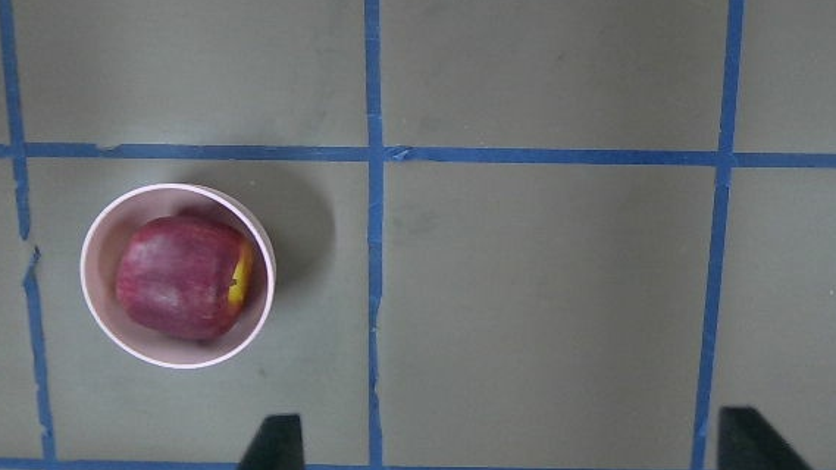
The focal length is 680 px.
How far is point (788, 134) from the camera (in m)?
0.456
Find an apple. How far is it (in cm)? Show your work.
Position in the image: (182, 275)
Edge pixels: (121, 260), (245, 291)
Span in pixels = √((245 - 121)² + (291 - 260)²) = 128 px
Physical span ≈ 7.5 cm
Depth = focal length · physical span / span in pixels = 680 · 7.5 / 128 = 39.8 cm
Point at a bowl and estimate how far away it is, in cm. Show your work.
Position in the image: (150, 201)
Edge pixels: (177, 184), (177, 367)
Span in pixels = 367 - 184 = 183 px
Physical span ≈ 11.9 cm
Depth = focal length · physical span / span in pixels = 680 · 11.9 / 183 = 44.2 cm
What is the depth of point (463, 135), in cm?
45.7
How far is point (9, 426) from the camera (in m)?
0.500
